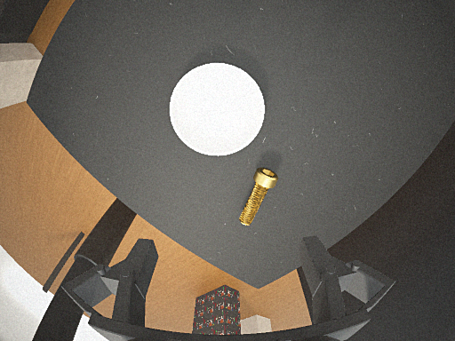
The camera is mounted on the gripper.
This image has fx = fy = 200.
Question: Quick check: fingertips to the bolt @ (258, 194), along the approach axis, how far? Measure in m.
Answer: Around 0.143 m forward.

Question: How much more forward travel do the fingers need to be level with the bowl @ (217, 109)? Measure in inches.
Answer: 6.4 in in the pointing direction.

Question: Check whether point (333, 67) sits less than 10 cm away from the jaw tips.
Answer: no

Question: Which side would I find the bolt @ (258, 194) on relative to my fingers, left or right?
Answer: It's right for the bolt @ (258, 194).

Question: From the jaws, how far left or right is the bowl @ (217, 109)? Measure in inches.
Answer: Something like 0.4 in to the left.

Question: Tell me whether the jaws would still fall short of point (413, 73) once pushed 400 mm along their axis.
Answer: no

